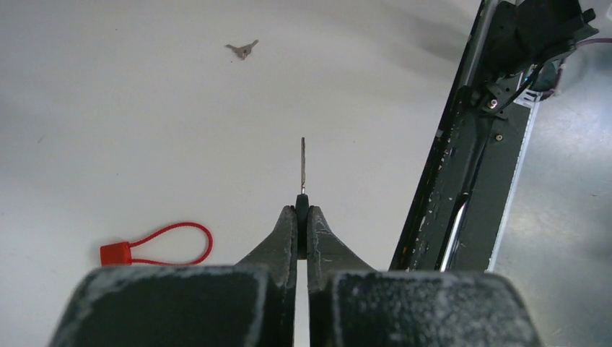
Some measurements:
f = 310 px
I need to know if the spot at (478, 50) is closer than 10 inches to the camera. No
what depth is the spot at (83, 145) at Around 17.0 inches
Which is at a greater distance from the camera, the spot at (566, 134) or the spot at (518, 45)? The spot at (566, 134)
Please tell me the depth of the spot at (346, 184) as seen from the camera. Around 18.3 inches
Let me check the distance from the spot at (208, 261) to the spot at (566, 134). Around 23.7 inches
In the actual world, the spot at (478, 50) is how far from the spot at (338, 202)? Around 13.5 inches
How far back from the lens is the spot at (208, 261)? Around 16.9 inches
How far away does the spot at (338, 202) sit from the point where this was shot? Around 18.1 inches
